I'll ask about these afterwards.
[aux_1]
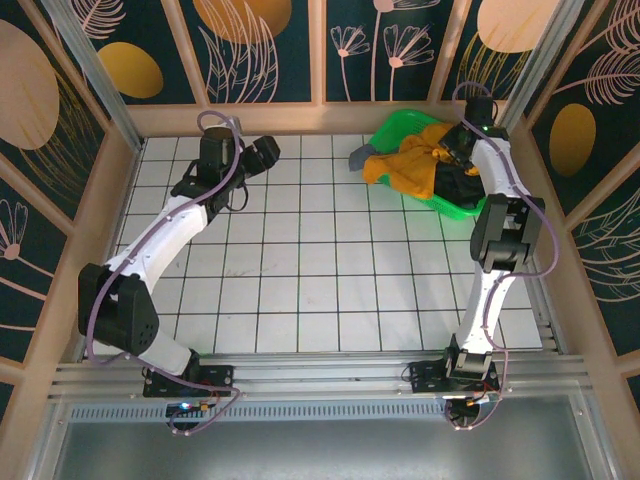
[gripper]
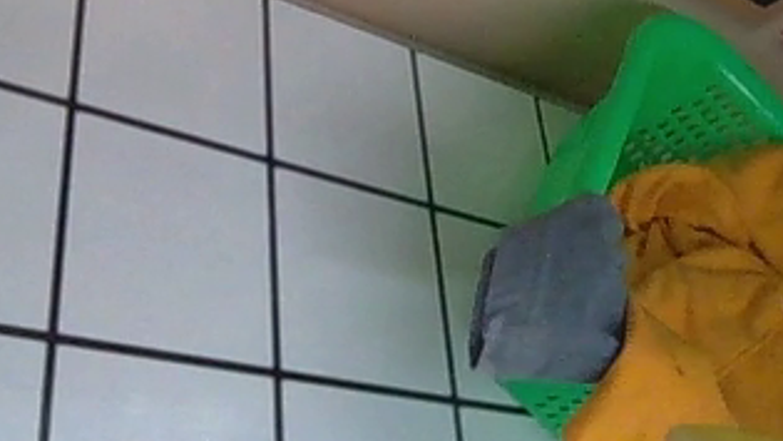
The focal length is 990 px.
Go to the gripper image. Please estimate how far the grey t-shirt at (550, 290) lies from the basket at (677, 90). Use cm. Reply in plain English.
Taking depth into account, the grey t-shirt at (550, 290) and the basket at (677, 90) are 23.5 centimeters apart.

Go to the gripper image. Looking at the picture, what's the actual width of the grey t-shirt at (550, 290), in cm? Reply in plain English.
The real-world width of the grey t-shirt at (550, 290) is close to 5.7 centimeters.

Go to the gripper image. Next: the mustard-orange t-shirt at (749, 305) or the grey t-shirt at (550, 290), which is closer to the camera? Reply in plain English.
Of the mustard-orange t-shirt at (749, 305) and the grey t-shirt at (550, 290), the camera is closer to the grey t-shirt.

